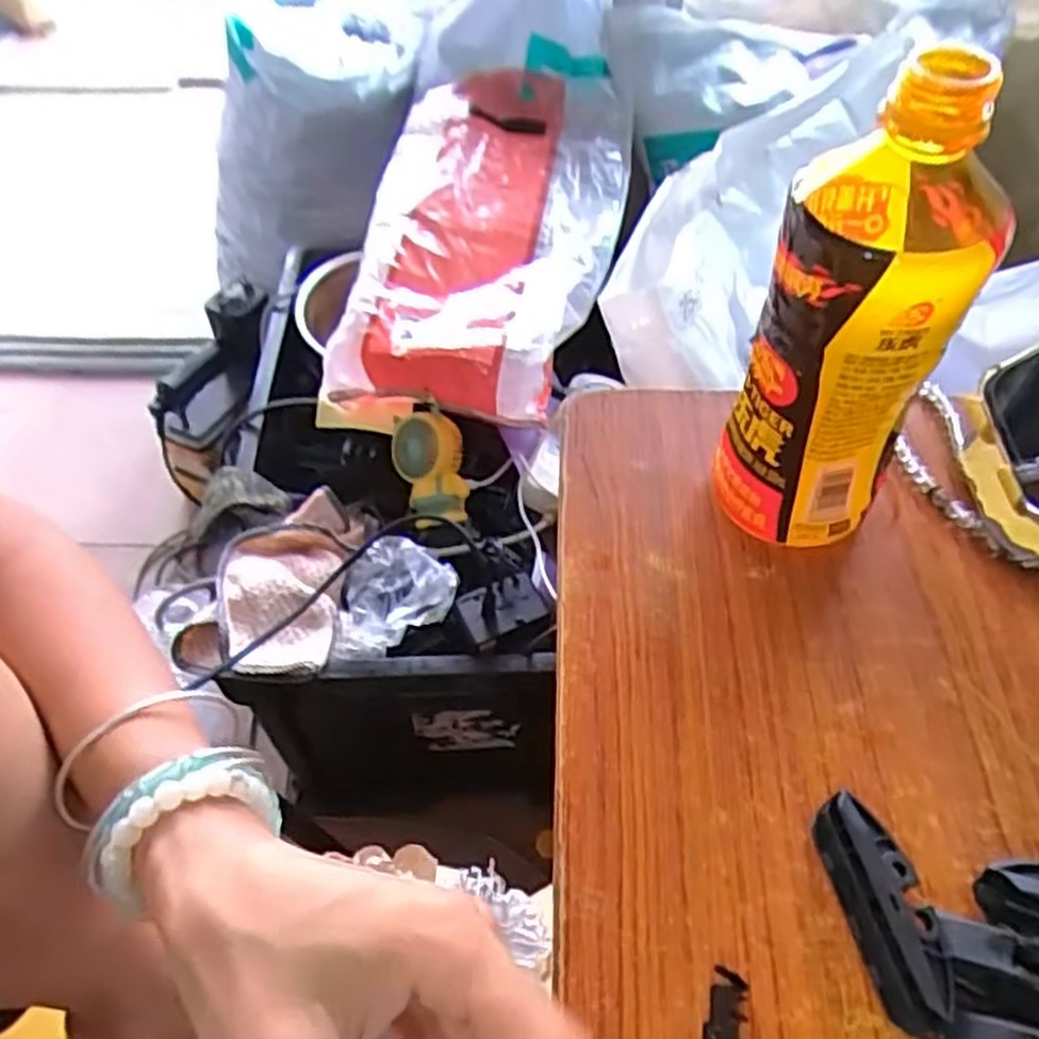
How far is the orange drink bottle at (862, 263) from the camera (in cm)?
31.9
